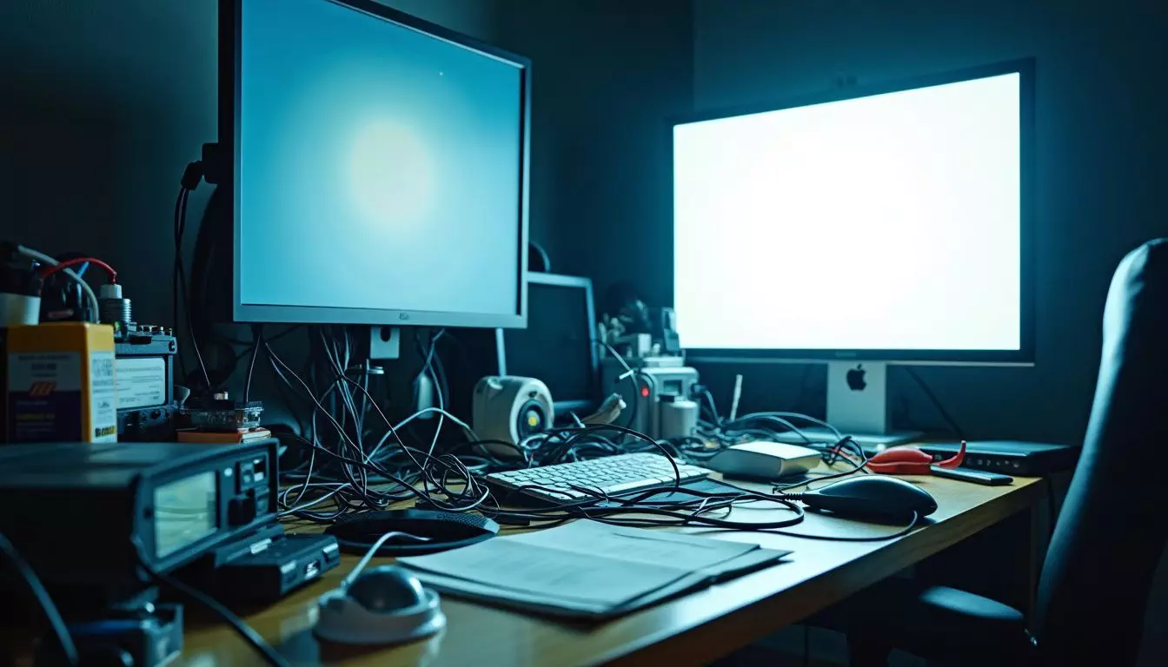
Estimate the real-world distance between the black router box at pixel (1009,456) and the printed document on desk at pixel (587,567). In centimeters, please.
69.3 cm
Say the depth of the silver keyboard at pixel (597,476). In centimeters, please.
122.8 cm
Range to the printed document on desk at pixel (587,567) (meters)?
0.912 m
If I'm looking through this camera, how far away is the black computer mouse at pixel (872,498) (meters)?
1.117 m
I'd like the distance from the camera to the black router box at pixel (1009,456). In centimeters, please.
140.9 cm
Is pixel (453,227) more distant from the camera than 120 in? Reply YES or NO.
NO
